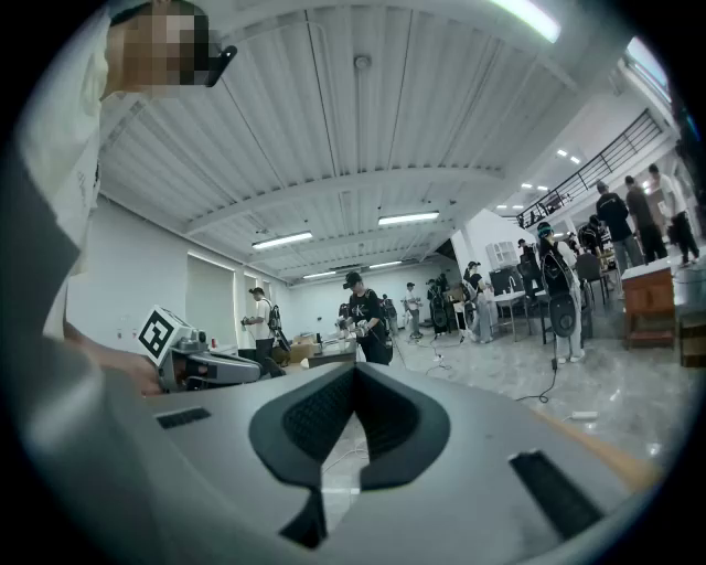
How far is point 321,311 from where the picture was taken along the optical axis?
16.037ft

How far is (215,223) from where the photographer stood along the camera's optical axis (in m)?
2.177

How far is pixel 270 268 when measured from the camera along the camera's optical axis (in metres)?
4.771

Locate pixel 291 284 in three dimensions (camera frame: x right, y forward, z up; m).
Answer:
(-1.905, 5.142, -0.328)

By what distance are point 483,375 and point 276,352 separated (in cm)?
455.7

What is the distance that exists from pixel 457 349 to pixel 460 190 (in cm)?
321.9

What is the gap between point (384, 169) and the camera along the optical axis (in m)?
2.162

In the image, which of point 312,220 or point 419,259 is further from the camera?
point 419,259

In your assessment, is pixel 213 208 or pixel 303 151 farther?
pixel 213 208

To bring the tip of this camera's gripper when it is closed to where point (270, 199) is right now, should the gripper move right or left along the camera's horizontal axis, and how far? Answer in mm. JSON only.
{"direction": "left", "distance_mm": 1154}

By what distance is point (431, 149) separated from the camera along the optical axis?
6.030ft

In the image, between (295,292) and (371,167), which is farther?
(295,292)

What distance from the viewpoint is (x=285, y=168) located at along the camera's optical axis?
1844mm

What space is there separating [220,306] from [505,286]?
21.359 feet

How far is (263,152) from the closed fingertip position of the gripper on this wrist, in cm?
227.0

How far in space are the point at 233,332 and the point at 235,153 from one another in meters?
4.077

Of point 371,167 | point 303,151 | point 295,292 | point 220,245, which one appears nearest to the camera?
point 303,151

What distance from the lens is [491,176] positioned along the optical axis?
7.033 ft

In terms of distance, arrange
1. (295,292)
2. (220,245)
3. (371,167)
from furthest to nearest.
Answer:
(295,292) → (220,245) → (371,167)

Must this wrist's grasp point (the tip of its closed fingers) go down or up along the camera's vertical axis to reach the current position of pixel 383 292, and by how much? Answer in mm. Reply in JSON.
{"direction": "down", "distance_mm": 530}

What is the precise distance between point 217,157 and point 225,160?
0.335ft

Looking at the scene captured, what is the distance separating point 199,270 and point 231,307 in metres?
1.264

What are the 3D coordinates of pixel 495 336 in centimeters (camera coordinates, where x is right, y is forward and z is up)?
(309.6, 279.4, -133.5)

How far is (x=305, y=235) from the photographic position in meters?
2.952

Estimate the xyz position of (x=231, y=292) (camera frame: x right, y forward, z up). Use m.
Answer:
(-3.188, 3.849, -0.508)

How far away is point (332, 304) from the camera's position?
16.192 ft

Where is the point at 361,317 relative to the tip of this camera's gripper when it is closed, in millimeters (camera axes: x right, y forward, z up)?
(120, 1785, -450)
